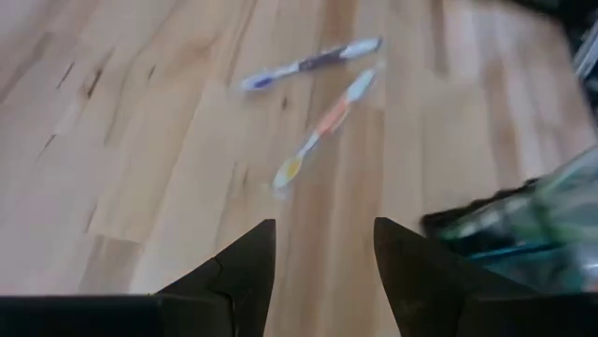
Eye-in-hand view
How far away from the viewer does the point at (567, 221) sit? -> 18.3 centimeters
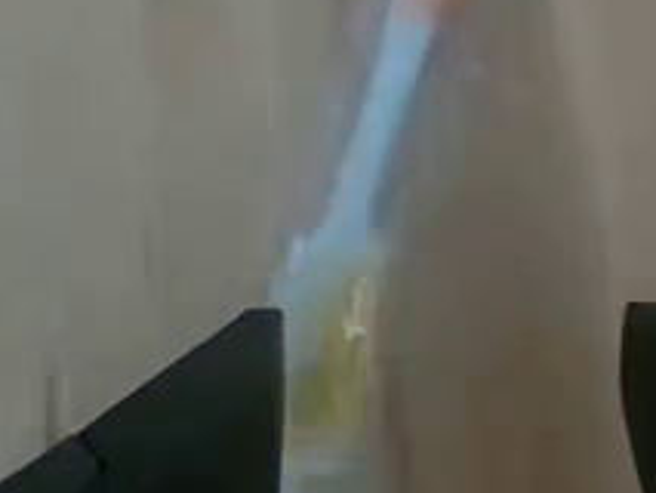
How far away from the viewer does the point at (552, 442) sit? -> 13.7 centimeters
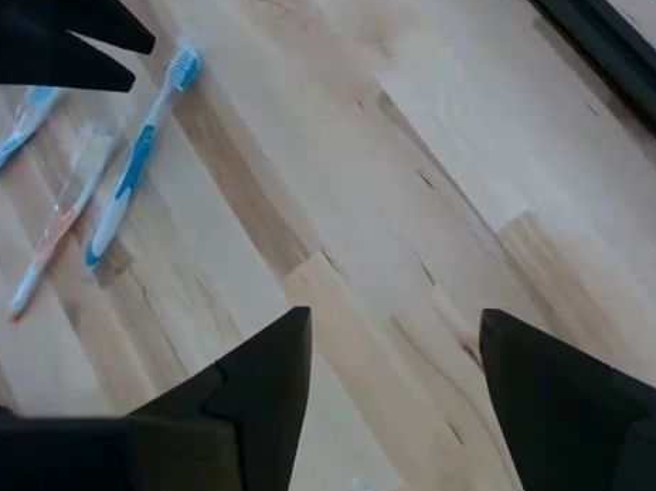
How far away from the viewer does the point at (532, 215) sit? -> 25.3 centimeters
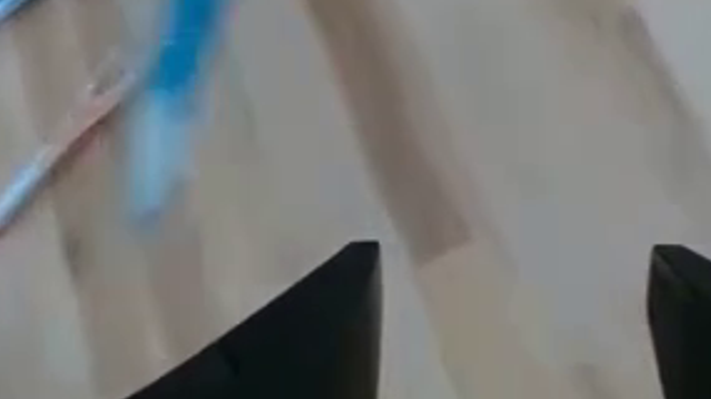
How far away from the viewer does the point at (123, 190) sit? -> 42.5 centimeters
